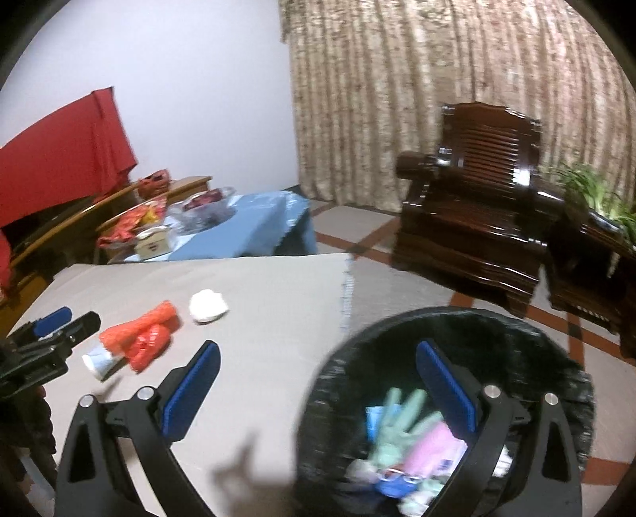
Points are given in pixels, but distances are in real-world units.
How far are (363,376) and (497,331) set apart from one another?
0.653ft

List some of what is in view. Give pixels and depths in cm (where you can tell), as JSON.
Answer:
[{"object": "crumpled red wrapper", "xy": [142, 339], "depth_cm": 28.7}, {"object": "beige-covered table", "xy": [270, 302], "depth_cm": 40.0}, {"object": "red cloth", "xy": [59, 151]}, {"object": "white crumpled ball", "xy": [207, 305], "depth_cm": 35.6}, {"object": "blue-covered table", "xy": [247, 226], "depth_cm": 71.5}, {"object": "small white-and-blue cup", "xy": [97, 362]}]

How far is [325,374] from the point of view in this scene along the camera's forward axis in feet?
0.776

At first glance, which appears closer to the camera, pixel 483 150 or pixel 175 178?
pixel 483 150

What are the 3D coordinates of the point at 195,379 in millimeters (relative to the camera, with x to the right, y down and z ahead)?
(-48, 43, 80)

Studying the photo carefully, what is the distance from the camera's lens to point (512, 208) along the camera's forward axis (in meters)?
1.122

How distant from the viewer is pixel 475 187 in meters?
1.256

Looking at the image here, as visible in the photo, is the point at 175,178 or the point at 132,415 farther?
the point at 175,178

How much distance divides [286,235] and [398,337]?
0.740 metres

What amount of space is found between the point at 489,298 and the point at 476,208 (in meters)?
0.518

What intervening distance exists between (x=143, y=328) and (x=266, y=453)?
0.841 feet

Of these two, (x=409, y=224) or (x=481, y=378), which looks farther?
(x=409, y=224)

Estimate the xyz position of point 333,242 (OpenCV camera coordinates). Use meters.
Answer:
(0.103, -0.196, 1.668)

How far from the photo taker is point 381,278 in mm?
1265

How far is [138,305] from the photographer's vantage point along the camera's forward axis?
1.382 ft

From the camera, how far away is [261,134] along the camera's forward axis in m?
2.044

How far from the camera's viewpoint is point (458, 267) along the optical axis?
1038 millimetres

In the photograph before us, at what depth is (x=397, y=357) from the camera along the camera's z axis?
0.961 feet
